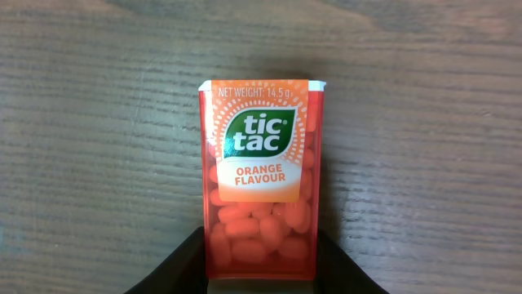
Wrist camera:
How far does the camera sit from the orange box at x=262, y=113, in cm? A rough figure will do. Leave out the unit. 7
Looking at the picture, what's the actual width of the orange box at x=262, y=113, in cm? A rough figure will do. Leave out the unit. 3
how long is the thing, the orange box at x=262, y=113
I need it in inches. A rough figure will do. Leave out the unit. 2
